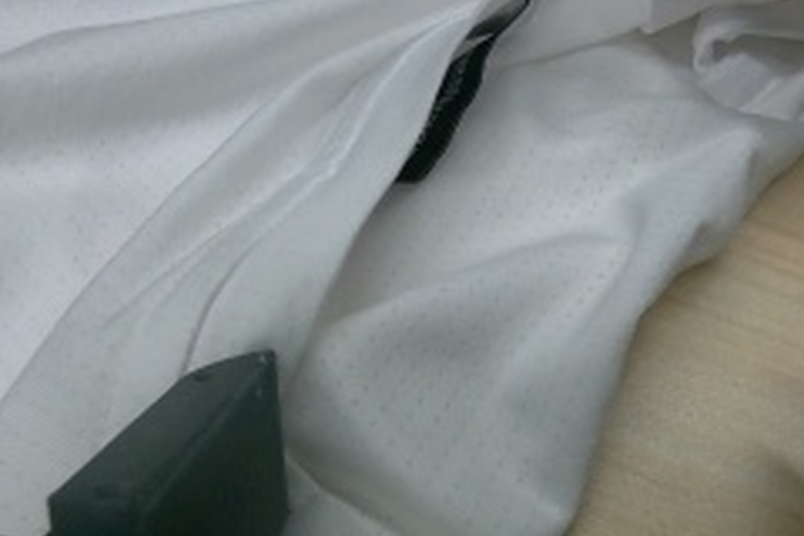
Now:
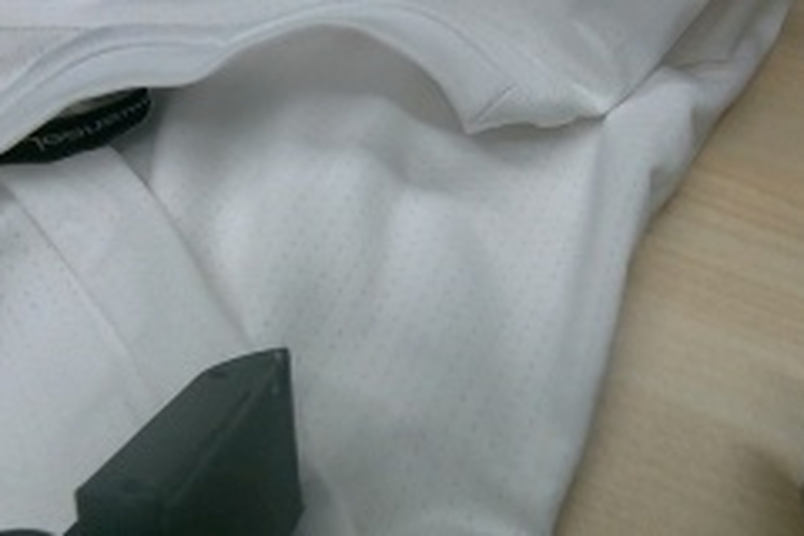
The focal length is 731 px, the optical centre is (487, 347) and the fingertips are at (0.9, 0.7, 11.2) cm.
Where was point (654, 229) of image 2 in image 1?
[698, 287]
